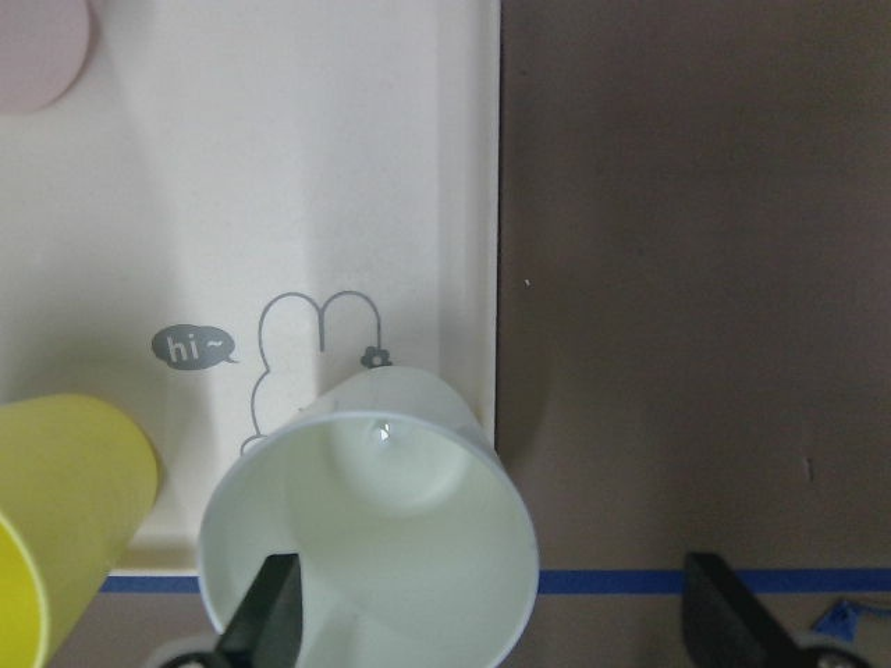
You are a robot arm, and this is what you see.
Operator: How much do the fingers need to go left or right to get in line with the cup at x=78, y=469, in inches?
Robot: Left: 4.6 inches
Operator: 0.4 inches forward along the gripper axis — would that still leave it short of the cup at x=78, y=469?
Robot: Yes
